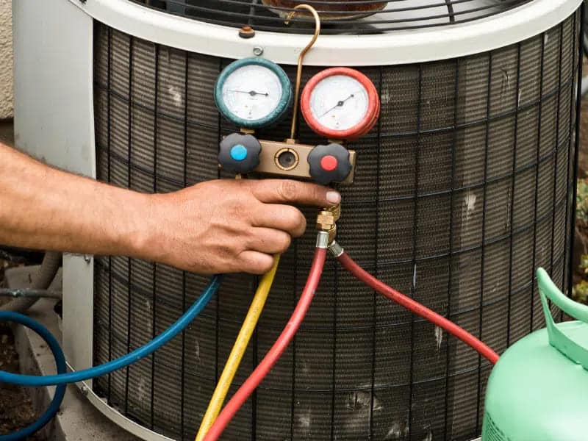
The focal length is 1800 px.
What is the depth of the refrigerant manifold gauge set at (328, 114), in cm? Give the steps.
Edge pixels: (220, 165), (376, 90)
Physical size ≈ 17.0 cm
Apparent size = √((376 − 220)² + (165 − 90)²) = 173 px
Depth = focal length × physical size / apparent size = 1800 × 17.0 / 173 = 176.9 cm
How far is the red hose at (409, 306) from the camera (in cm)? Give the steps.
Edge pixels: (337, 257), (498, 360)
Physical size ≈ 19.7 cm
Apparent size = √((498 − 337)² + (360 − 257)²) = 191 px
Depth = focal length × physical size / apparent size = 1800 × 19.7 / 191 = 185.7 cm
